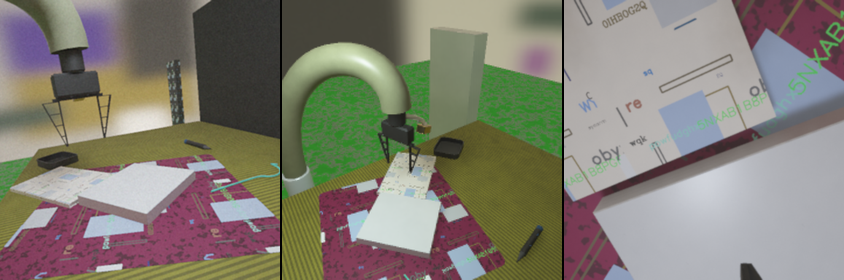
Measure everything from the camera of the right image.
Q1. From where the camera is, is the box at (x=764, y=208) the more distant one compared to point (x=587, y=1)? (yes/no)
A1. yes

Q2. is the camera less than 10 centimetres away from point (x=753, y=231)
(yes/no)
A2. no

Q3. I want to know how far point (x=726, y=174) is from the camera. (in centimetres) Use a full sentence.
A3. The camera is separated from point (x=726, y=174) by 20.0 centimetres.

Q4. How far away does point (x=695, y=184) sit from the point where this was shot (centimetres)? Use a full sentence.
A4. Point (x=695, y=184) sits 20.3 centimetres from the camera.

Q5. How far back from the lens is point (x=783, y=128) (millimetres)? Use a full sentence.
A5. Point (x=783, y=128) is at a depth of 212 millimetres.

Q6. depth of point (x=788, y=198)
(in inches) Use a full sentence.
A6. The z-distance from the camera to point (x=788, y=198) is 8.1 inches.

